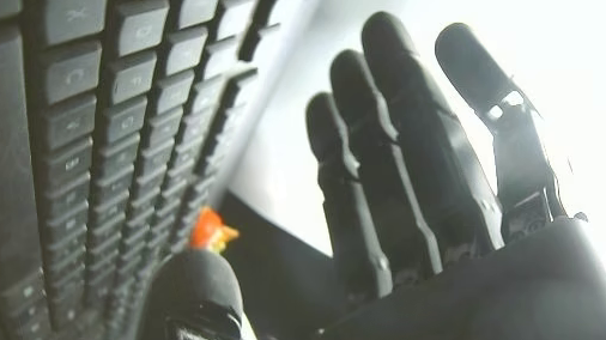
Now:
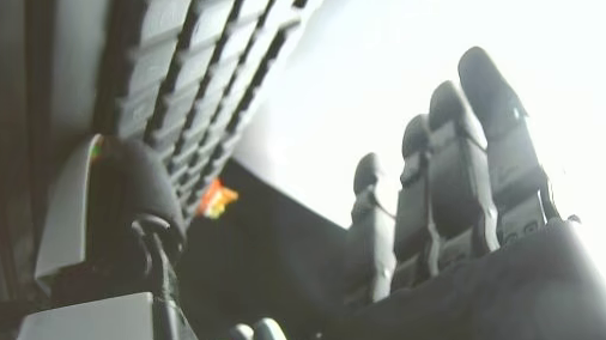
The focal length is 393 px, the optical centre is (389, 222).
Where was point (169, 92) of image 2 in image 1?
[104, 145]
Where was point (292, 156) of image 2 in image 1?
[292, 192]
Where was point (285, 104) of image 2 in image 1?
[284, 144]
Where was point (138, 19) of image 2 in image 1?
[40, 85]
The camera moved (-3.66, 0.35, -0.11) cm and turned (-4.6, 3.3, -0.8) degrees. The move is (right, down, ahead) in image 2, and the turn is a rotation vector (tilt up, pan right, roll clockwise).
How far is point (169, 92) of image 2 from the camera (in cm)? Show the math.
Match in image 1: (104, 145)
Lens distortion: small
Without the rotation = (104, 145) rotated by (4.6, -3.3, 0.8) degrees = (63, 103)
Disparity in x = 63 - 169 = -106 px
Pixels from centre = 63 - 389 = -326 px
Depth = (focal length * move right - pixels from centre * move ahead) / disparity = (393 * (-3.66) - (-326) * (-0.11)) / (-106) = (-1438.38 - 35.86) / (-106) = -1474.24 / (-106) = 13.9 cm
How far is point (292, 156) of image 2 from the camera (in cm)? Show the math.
Match in image 1: (292, 192)
Lens distortion: small
Without the rotation = (292, 192) rotated by (4.6, -3.3, 0.8) degrees = (267, 158)
Disparity in x = 267 - 292 = -25 px
Pixels from centre = 267 - 389 = -122 px
Depth = (focal length * move right - pixels from centre * move ahead) / disparity = (393 * (-3.66) - (-122) * (-0.11)) / (-25) = (-1438.38 - 13.42) / (-25) = -1451.8 / (-25) = 58.1 cm
